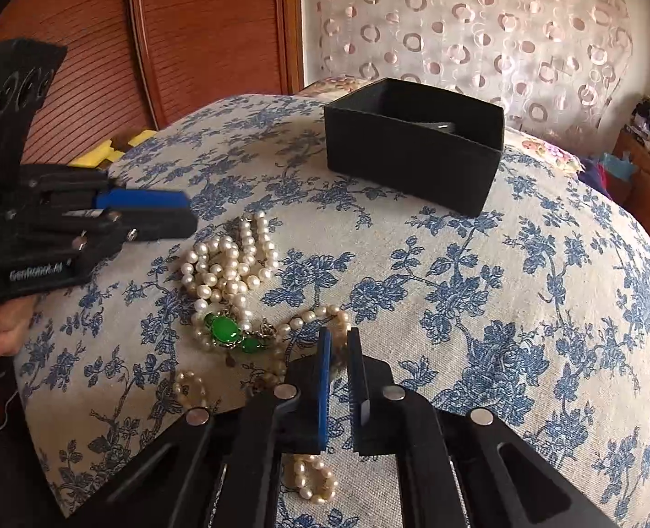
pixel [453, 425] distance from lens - 6.7cm.
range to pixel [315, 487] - 8.7cm.
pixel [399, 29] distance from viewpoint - 139.7cm.
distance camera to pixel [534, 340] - 11.8cm.
